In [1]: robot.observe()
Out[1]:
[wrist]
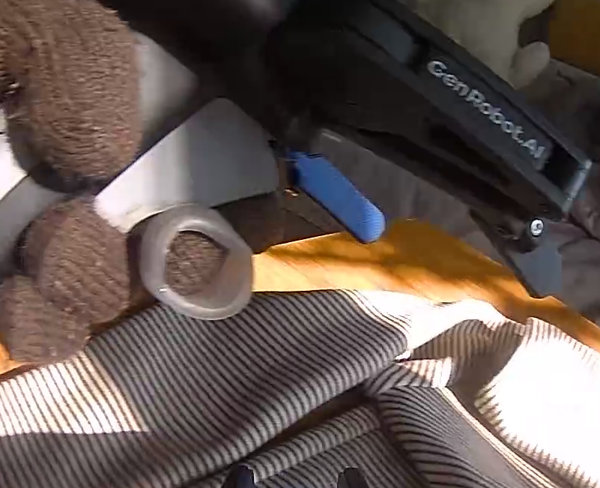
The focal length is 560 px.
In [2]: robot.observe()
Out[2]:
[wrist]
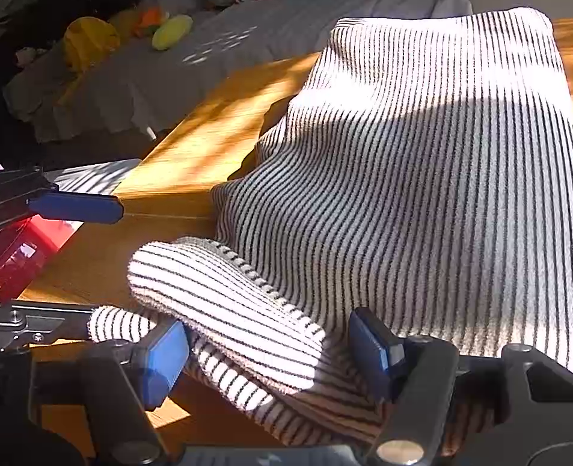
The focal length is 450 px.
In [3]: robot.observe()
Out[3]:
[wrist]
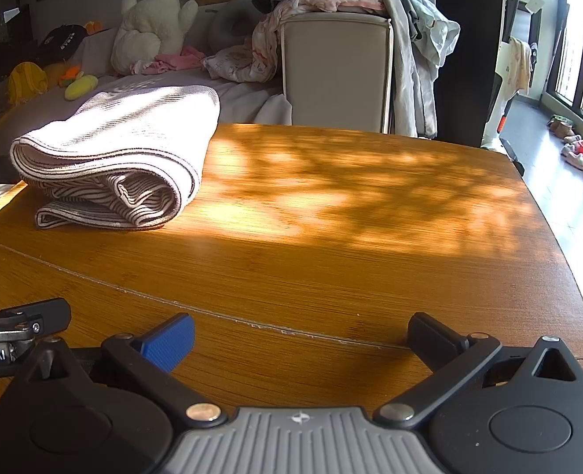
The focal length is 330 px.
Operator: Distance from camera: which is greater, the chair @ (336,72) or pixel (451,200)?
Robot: The chair @ (336,72)
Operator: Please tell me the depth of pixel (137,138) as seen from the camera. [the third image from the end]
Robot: 132 mm
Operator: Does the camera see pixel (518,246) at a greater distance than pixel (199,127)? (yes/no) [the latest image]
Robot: No
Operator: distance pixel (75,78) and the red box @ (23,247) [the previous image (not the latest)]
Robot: 1527 mm
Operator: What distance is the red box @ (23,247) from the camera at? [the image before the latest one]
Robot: 584 mm
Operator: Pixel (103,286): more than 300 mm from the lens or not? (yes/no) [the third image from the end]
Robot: No
